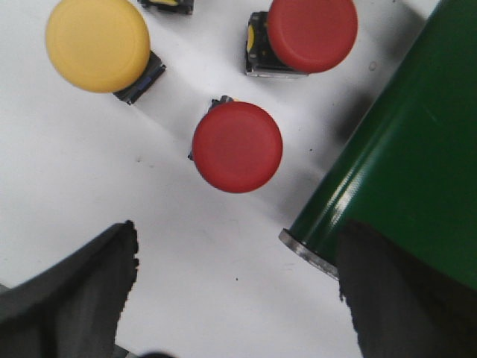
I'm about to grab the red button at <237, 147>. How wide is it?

Looks like 37 millimetres.

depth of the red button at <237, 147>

Maybe 150 millimetres.

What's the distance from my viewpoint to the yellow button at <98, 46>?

It's roughly 138 millimetres from the lens.

